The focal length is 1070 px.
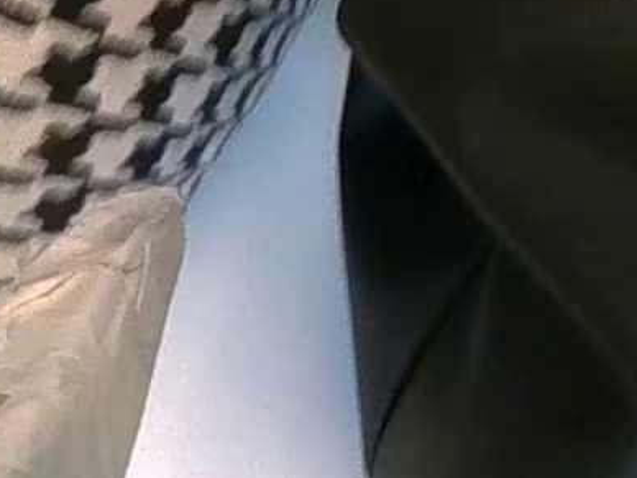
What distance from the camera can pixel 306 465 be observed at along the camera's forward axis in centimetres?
32.8

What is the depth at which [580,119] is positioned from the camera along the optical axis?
4.62 inches

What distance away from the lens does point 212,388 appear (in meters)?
0.335

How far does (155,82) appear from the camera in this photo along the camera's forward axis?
0.604 ft
